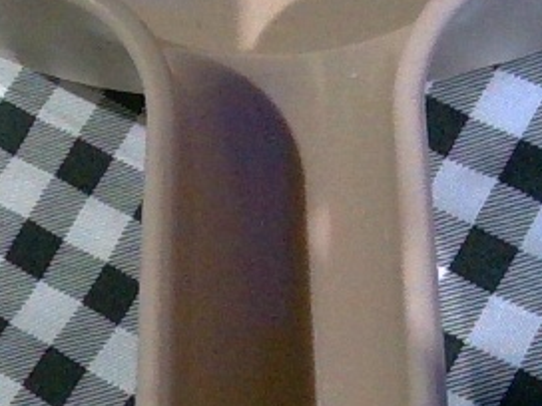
is the spot at pixel (132, 345) nearer to camera compared to the spot at pixel (407, 50)
(Y/N)
N.
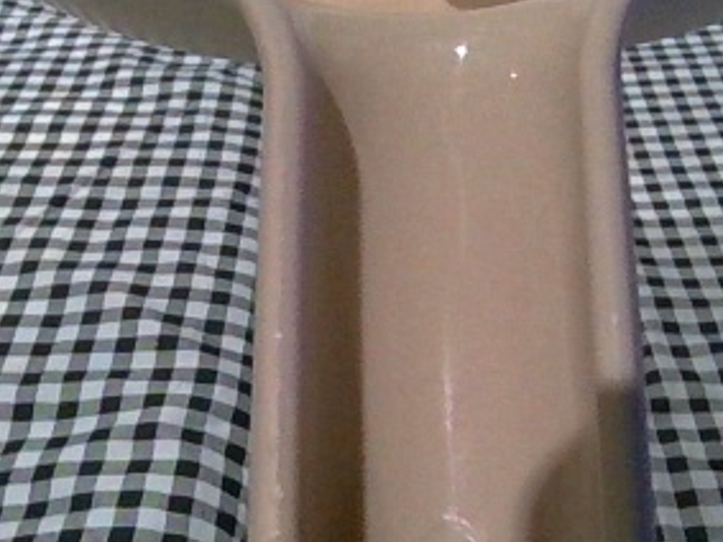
is the spot at pixel (121, 213) nearer to camera compared to the spot at pixel (203, 346)
(Y/N)
N.
